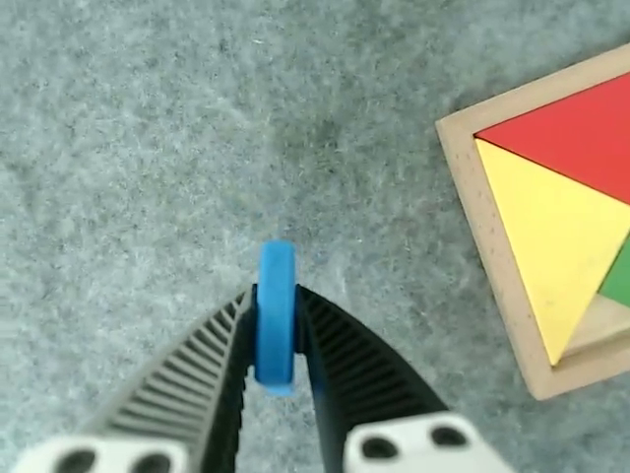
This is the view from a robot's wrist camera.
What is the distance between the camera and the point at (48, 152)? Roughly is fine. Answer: 17 centimetres, roughly.
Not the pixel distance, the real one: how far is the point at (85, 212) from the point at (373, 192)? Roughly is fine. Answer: approx 11 centimetres
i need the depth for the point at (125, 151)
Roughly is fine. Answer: About 17 centimetres.
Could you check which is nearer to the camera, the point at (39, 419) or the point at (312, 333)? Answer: Looks like the point at (312, 333).
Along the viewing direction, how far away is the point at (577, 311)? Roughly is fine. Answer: The camera is 17 centimetres from the point at (577, 311).
